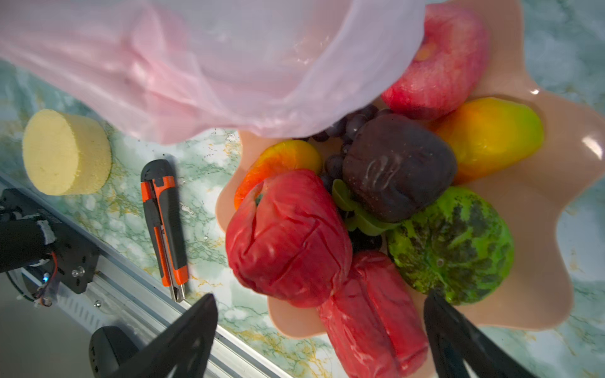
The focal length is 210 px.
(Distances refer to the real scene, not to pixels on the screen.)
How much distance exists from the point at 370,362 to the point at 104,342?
13.95 inches

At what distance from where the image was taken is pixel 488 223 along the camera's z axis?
0.114 meters

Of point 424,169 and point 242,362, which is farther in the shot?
point 242,362

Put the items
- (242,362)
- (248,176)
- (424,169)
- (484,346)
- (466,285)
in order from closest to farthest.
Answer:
(484,346)
(424,169)
(466,285)
(248,176)
(242,362)

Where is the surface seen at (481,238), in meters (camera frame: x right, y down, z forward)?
(0.088, 0.028, 0.114)

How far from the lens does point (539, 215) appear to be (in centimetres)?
13.9

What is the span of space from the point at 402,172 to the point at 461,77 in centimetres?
6.3

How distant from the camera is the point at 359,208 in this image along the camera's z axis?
12.5cm

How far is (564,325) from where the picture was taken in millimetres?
179

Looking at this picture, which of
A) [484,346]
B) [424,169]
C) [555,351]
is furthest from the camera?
[555,351]

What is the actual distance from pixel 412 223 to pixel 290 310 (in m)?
0.113

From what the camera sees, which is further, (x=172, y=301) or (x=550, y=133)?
(x=172, y=301)

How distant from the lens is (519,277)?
0.139 m

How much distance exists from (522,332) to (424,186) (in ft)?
0.650

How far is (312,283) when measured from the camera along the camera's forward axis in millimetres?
102

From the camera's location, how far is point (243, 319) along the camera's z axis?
0.250 meters

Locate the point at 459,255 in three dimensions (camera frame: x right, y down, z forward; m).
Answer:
(0.078, 0.038, 0.118)

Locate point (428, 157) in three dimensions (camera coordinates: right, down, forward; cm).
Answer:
(5.0, -1.1, 9.7)

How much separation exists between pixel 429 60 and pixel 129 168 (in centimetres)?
35.4

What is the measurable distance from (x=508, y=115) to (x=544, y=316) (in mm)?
116

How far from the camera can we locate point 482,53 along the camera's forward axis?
0.110 metres

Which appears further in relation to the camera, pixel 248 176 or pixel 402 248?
pixel 248 176

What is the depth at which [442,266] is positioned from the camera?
126mm
